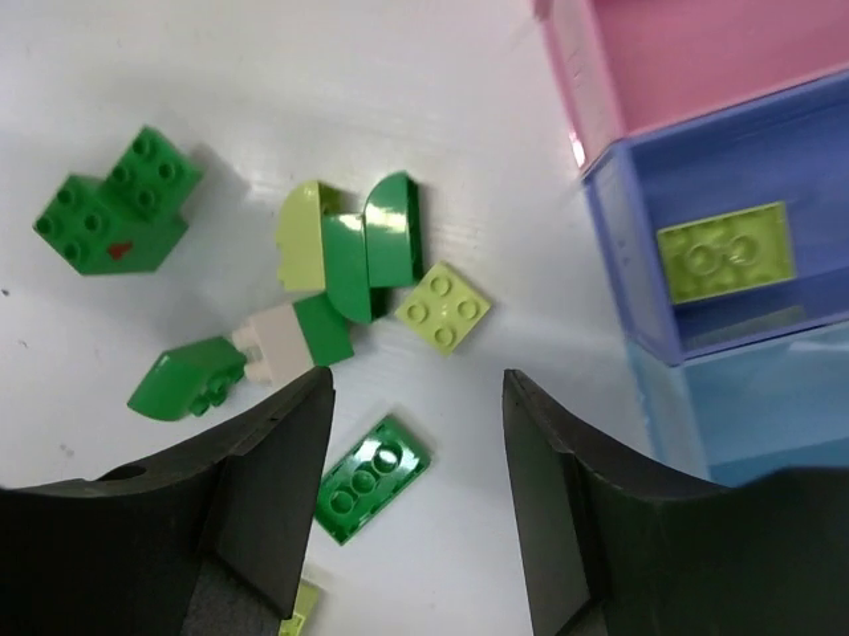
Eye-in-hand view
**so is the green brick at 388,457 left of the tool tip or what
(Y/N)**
Y

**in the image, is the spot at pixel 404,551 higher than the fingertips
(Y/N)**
N

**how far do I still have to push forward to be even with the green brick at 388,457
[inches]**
1.1

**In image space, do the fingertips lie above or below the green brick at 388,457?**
above

